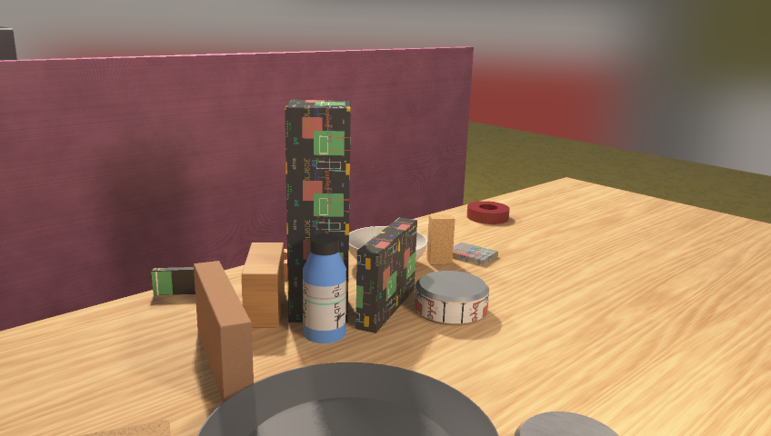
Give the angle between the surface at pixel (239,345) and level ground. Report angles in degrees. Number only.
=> 90
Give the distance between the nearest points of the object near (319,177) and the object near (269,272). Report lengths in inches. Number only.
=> 0.4
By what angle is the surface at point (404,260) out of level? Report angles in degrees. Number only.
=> 90
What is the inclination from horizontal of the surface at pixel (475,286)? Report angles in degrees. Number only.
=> 0
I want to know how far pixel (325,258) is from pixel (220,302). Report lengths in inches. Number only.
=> 4.7
